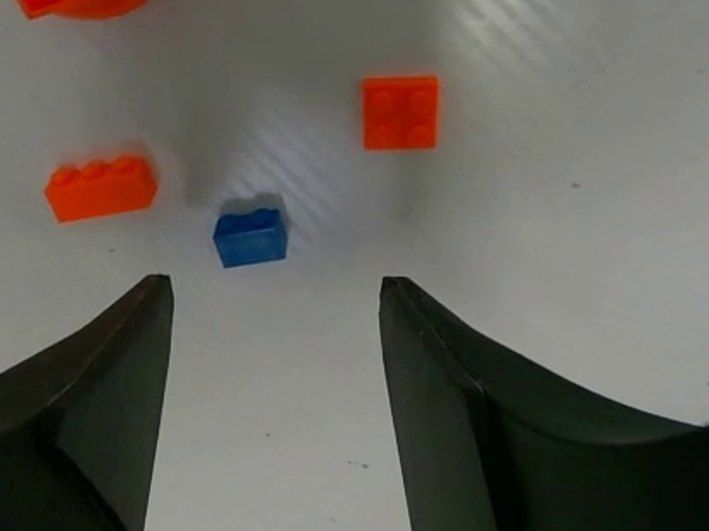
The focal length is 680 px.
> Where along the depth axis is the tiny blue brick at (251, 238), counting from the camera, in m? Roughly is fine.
Roughly 0.16 m
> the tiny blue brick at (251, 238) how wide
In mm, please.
Roughly 12 mm
